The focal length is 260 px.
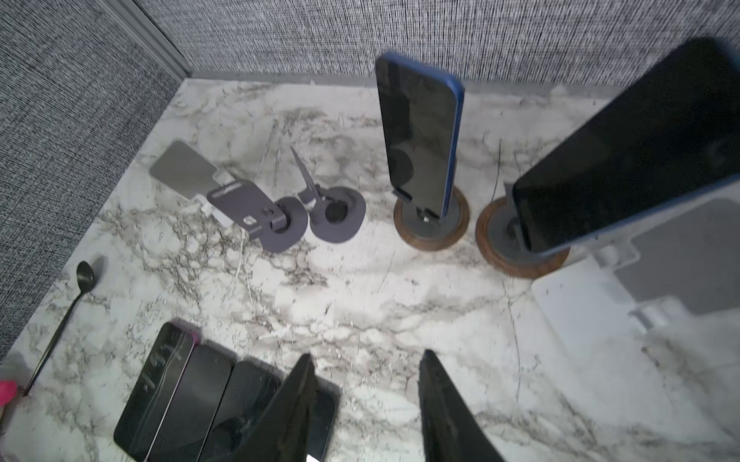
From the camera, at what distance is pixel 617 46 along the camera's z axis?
0.316 meters

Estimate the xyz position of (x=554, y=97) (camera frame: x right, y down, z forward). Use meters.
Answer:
(0.260, -0.155, 0.346)

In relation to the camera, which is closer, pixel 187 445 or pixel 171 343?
pixel 187 445

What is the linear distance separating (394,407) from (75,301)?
56.6 centimetres

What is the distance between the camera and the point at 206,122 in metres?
0.545

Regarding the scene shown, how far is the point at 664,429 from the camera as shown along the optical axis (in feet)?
0.704

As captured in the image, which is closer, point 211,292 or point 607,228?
point 607,228

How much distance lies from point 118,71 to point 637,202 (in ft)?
2.853

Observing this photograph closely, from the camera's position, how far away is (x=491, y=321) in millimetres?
275

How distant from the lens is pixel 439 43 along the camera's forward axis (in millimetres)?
393

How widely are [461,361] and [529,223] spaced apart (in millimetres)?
148

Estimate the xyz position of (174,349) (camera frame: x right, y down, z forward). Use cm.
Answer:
(-25.7, 16.6, 35.9)

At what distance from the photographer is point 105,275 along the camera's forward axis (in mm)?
463

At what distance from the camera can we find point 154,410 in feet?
1.105

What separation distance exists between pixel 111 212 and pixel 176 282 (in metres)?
0.262

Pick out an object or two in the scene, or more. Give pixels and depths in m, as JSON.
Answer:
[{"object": "tilted phone", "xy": [625, 153], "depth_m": 0.155}, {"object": "blue phone", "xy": [421, 135], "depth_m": 0.200}]

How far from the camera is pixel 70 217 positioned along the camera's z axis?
552 millimetres

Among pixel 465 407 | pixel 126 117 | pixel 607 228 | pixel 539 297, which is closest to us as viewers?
pixel 465 407
